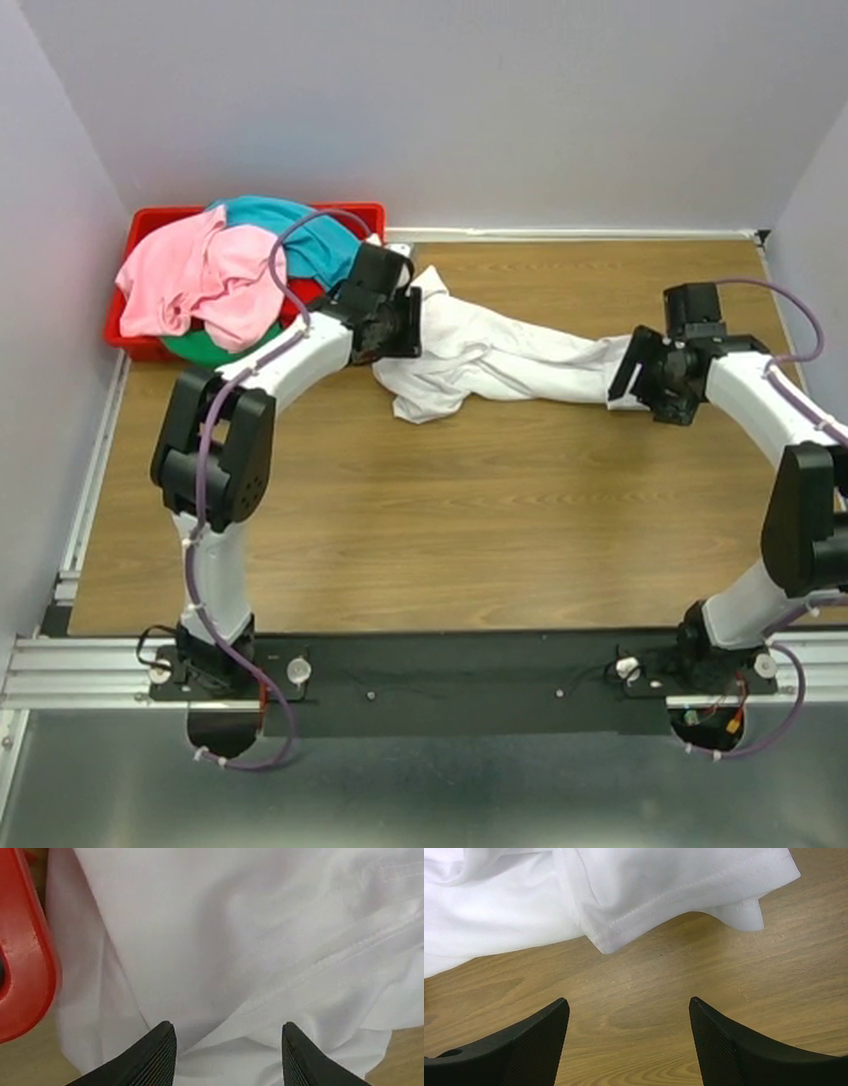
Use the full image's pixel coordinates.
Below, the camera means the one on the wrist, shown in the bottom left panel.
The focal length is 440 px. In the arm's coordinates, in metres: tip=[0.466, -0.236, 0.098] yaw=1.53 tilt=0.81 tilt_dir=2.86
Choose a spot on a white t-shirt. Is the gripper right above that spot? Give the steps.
White t-shirt: pixel (275, 872)
Going straight down, the gripper lands at: (207, 1012)
Gap right in the picture ~ 0.031 m
Gap up in the picture ~ 0.060 m
Picture right, in the arm's axes = (cos(yaw), sin(yaw)) = (cos(1.53), sin(1.53)) = (0.041, 0.999)
Picture up, in the arm's axes = (-sin(yaw), cos(yaw)) = (-0.999, 0.041)
Move = gap right * picture right + gap up * picture up = 0.031 * (0.041, 0.999) + 0.060 * (-0.999, 0.041) = (-0.059, 0.033) m
New position = tip + move = (0.466, -0.236) + (-0.059, 0.033) = (0.407, -0.203) m
Distance to move = sqrt((-0.059)**2 + 0.033**2) = 0.068 m
Lined up (within 0.02 m)? 0.068 >= 0.02, so no
